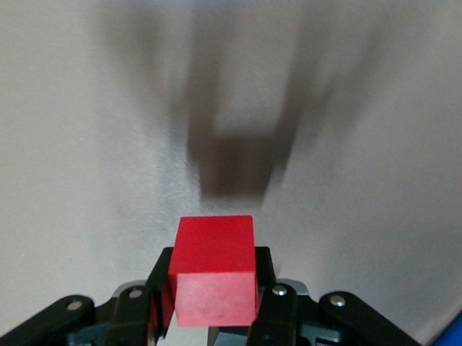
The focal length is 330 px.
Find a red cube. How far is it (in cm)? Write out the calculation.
Pixel: (212, 273)
Edges: (212, 216), (212, 326)
Size in the image = 326 − 216 = 110 px
Physical size ≈ 4.6 cm
Distance = focal length × physical size ÷ size in the image = 330 × 4.6 ÷ 110 = 13.8 cm
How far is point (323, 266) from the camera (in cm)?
22.5
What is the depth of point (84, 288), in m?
0.242
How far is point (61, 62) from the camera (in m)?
0.152
